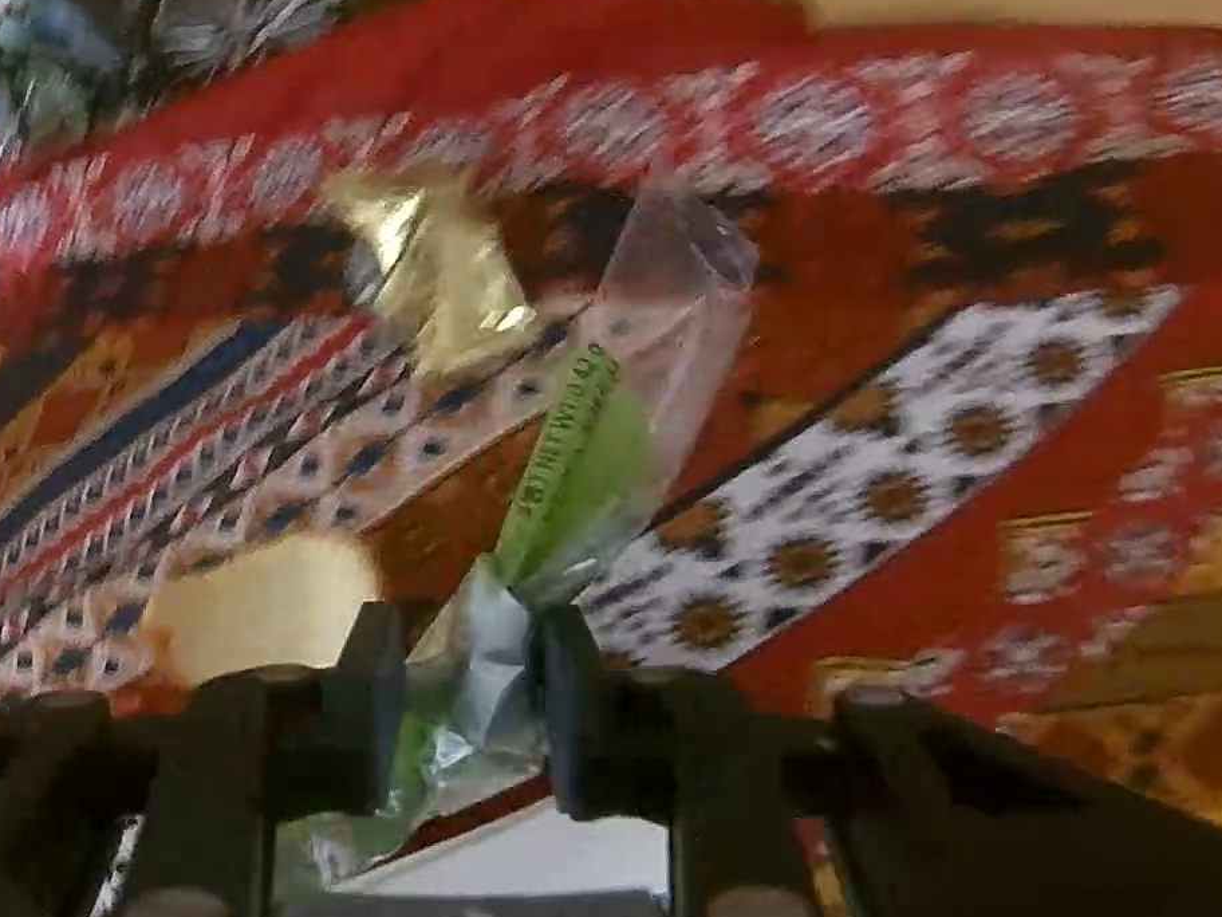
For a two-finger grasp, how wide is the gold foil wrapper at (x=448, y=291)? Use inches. 1.5 inches.
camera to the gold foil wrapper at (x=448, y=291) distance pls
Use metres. 0.235 metres.
